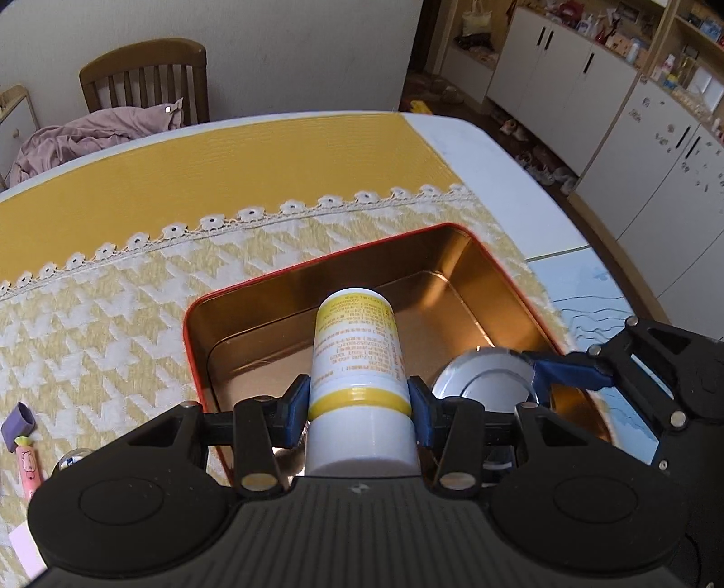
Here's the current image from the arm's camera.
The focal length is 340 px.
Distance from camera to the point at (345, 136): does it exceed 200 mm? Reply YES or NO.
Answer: YES
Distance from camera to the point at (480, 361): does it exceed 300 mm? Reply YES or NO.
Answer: NO
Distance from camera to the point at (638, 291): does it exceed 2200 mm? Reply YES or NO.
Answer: NO
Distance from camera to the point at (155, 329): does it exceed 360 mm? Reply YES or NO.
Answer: NO
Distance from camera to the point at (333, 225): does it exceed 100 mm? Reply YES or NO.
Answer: YES
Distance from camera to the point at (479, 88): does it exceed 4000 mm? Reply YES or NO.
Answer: NO
